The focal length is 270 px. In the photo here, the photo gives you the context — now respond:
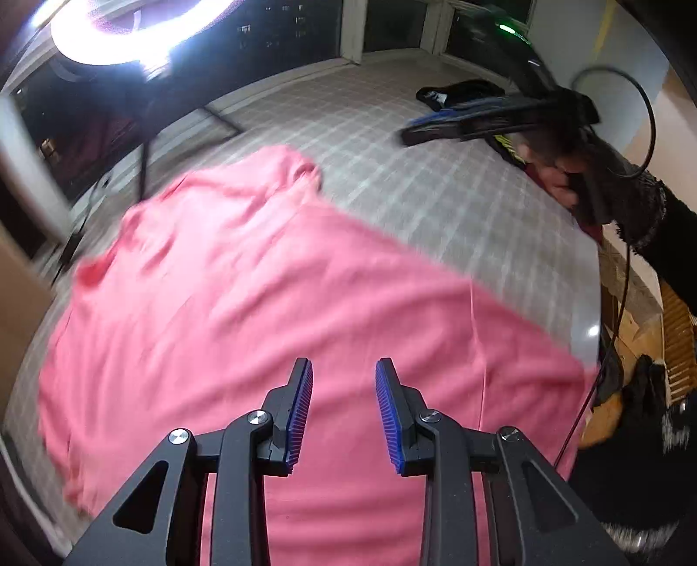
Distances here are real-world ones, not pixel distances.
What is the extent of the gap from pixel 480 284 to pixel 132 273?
38.3cm

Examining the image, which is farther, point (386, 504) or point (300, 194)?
point (300, 194)

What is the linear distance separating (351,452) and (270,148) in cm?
37.9

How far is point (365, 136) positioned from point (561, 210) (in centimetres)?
34.5

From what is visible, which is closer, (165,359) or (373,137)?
(165,359)

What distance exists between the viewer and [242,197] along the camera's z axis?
0.947 feet

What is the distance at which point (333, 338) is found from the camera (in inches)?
8.40

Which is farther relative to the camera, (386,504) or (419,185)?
(419,185)

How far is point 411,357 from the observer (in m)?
0.204

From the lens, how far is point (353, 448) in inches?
6.87

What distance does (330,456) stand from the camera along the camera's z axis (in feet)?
0.563

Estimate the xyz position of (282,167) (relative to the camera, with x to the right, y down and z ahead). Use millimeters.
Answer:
(-82, -162, 314)

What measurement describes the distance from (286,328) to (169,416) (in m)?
0.133

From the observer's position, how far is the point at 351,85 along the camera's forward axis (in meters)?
0.473

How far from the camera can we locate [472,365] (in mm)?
200

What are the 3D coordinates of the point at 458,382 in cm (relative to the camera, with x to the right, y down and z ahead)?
(9.1, 7.2, 19.4)

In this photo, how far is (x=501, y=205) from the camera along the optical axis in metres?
0.307

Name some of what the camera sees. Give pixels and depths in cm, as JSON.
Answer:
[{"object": "pink shirt", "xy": [244, 304], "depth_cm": 22.5}]
